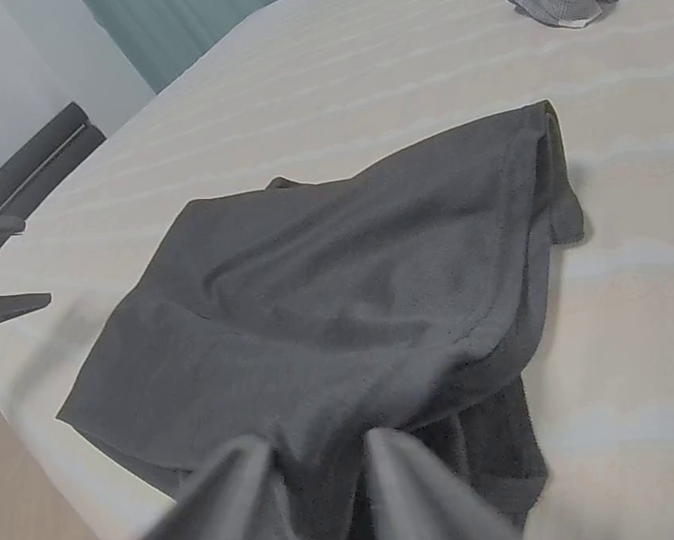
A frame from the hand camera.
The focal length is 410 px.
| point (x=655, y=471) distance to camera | 112mm. |
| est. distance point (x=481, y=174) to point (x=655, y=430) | 127mm. |
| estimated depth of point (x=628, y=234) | 170mm. |
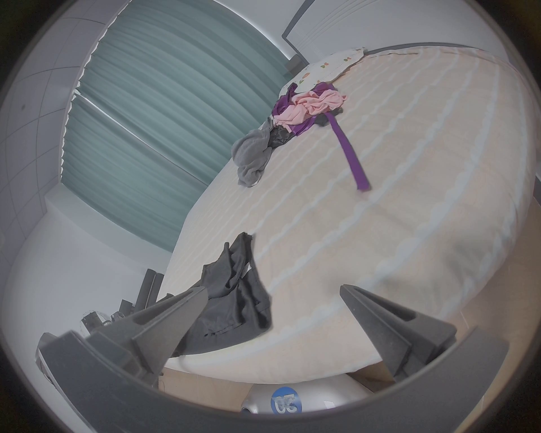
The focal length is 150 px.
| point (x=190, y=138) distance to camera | 1379mm. |
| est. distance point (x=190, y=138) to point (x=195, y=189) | 664mm. |
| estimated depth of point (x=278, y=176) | 390mm. |
